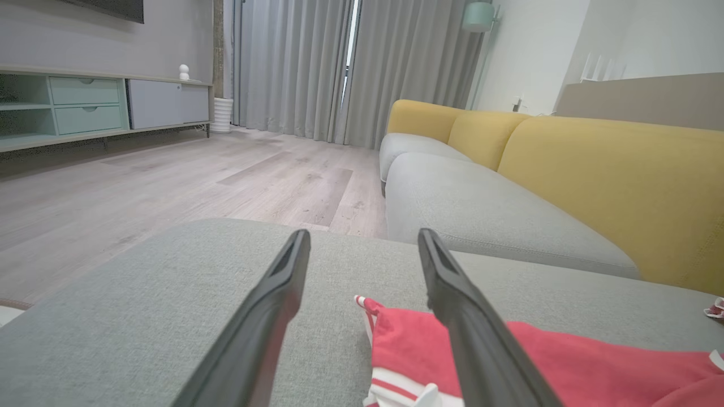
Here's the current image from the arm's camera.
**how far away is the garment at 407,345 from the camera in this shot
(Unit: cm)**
19.9

